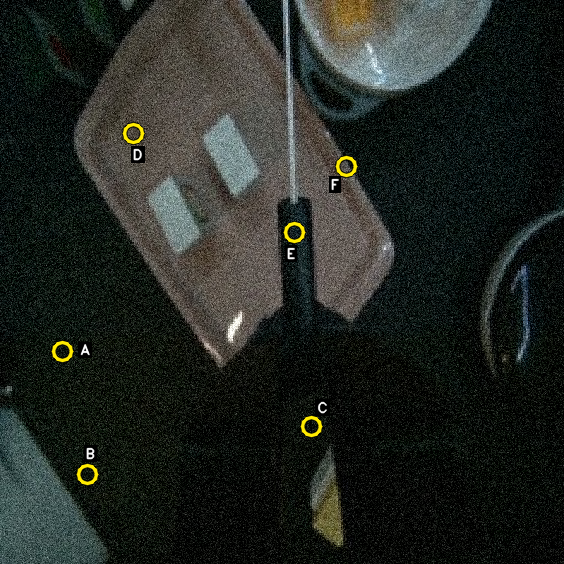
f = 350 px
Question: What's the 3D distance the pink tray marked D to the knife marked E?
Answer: about 19.3cm

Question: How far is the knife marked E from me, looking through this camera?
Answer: about 11.6cm

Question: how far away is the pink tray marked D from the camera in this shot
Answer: about 25.4cm

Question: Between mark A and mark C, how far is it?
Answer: about 20.9cm

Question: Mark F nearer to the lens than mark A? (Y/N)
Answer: Y

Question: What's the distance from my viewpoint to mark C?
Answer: about 28.1cm

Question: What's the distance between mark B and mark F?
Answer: about 28.9cm

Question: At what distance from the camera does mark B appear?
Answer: about 29.7cm

